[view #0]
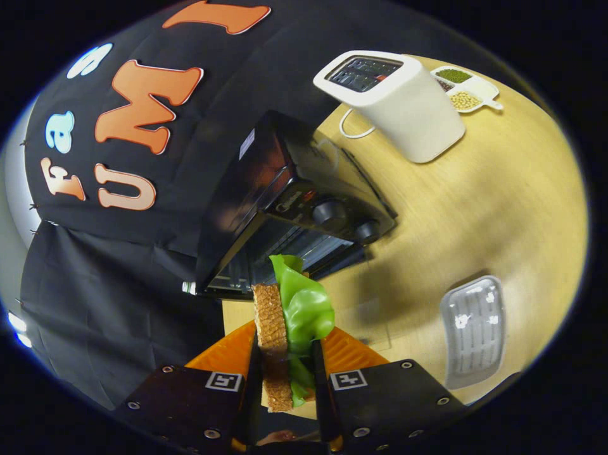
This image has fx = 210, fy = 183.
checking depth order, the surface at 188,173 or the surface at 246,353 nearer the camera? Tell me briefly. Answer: The surface at 246,353.
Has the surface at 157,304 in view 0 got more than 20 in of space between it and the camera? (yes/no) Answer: Yes
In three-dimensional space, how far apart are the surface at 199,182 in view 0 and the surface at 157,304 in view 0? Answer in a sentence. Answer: I'd say 28.7 in.
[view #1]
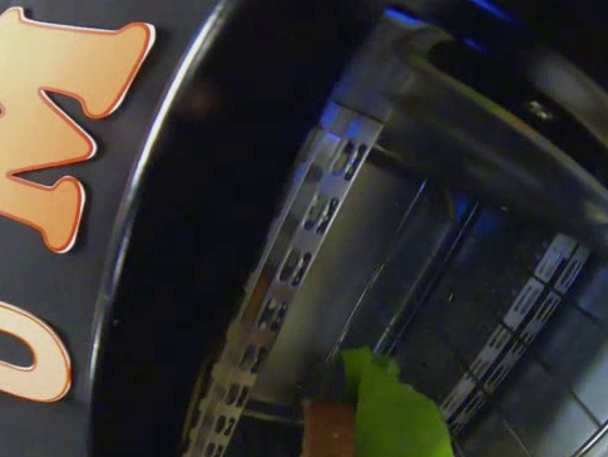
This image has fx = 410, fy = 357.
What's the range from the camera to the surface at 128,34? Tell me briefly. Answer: About 16.6 in from the camera.
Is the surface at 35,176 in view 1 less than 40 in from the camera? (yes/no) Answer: Yes
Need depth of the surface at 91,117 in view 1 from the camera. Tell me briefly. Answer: Looks like 17.9 in.
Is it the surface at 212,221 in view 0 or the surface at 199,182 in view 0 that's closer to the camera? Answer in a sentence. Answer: It's the surface at 212,221 in view 0.
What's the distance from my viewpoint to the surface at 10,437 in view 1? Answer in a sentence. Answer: It's about 24.9 in away.
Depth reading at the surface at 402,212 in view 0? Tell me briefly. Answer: Around 10.8 in.
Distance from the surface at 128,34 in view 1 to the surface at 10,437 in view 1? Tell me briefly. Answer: About 36.2 in.
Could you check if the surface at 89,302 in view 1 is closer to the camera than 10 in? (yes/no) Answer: No
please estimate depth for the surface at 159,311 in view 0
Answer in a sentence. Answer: I'd estimate 30.1 in.
